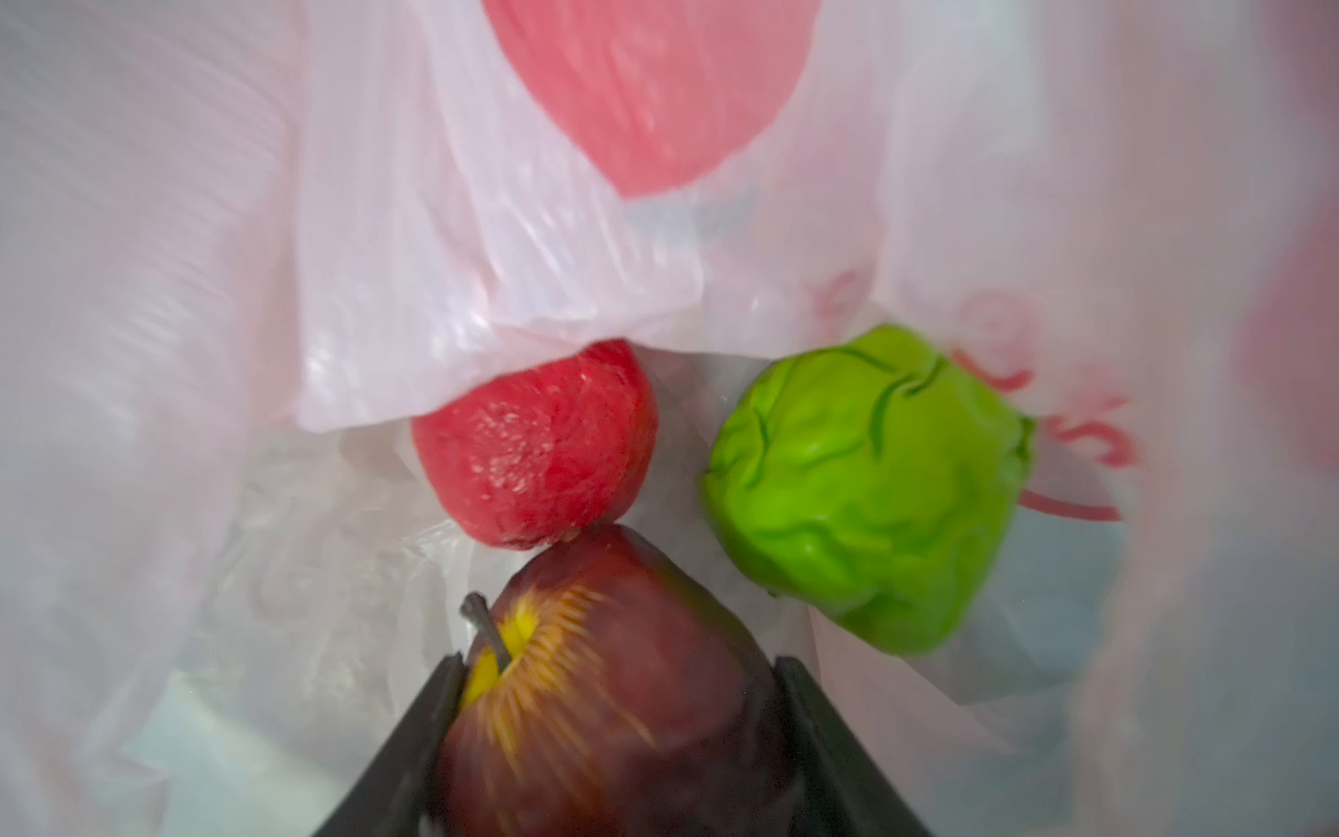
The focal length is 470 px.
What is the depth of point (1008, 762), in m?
0.156
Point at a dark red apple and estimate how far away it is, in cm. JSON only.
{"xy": [616, 689], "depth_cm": 6.9}
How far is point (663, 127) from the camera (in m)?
0.054
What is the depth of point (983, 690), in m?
0.157
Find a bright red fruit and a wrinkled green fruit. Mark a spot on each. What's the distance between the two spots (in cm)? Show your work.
Bright red fruit: pixel (536, 448), depth ~ 9.7 cm
Wrinkled green fruit: pixel (868, 487), depth ~ 9.6 cm
Gap in the image plane ~ 6.9 cm
Depth gap = 9.7 - 9.6 = 0.1 cm
Distance = sqrt(gap in the image plane**2 + depth gap**2) = sqrt(6.9**2 + 0.1**2) = 6.9 cm
